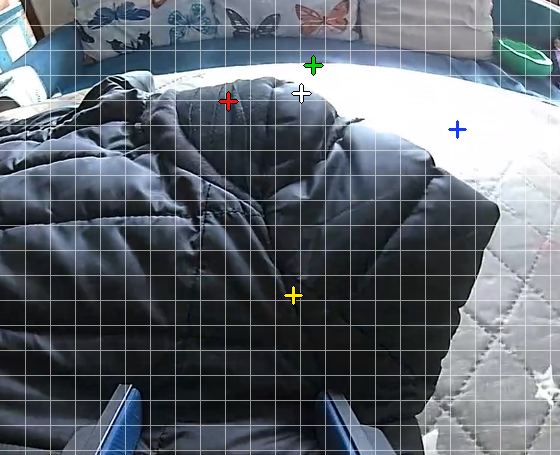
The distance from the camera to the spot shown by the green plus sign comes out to 358 mm.
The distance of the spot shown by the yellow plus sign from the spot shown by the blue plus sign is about 226 mm.
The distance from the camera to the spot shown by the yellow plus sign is 112 mm.
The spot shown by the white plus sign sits 142 mm from the camera.
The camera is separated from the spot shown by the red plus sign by 146 mm.
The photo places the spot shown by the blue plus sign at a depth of 259 mm.
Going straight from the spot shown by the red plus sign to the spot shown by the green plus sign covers 250 mm.
